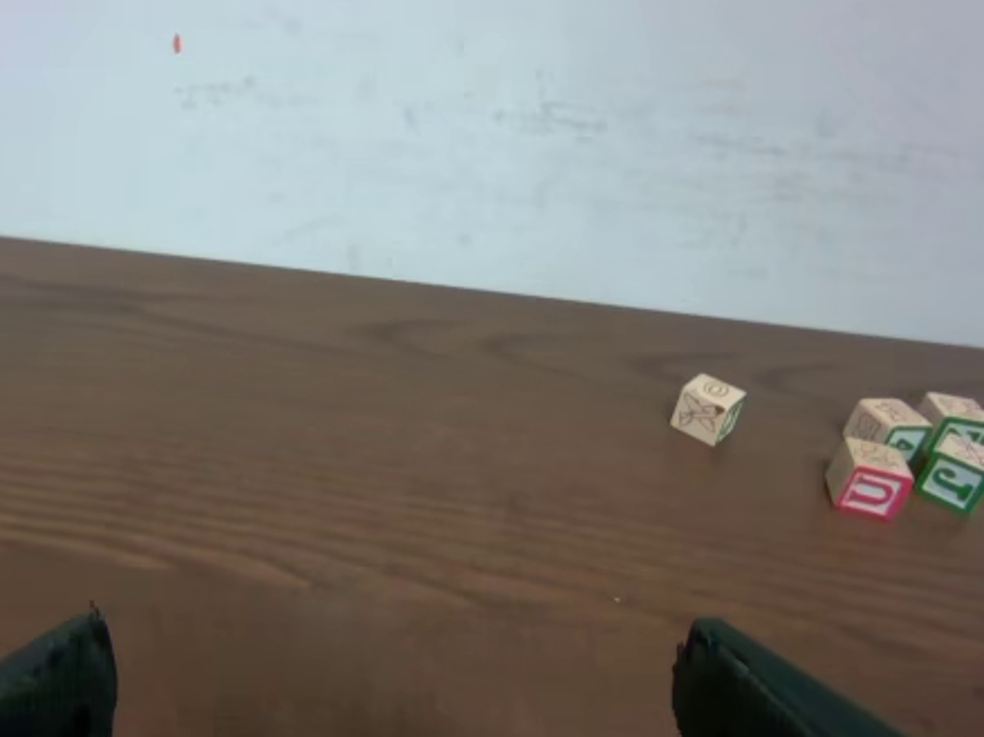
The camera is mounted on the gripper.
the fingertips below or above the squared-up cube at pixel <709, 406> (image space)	below
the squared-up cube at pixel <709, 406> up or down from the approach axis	down
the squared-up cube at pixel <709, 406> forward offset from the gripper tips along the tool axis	32 cm
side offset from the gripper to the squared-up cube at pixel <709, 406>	right 19 cm
